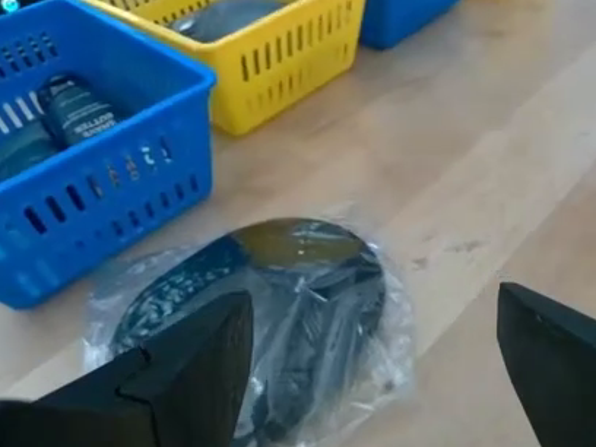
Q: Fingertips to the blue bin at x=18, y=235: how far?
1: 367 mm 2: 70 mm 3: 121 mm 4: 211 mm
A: 3
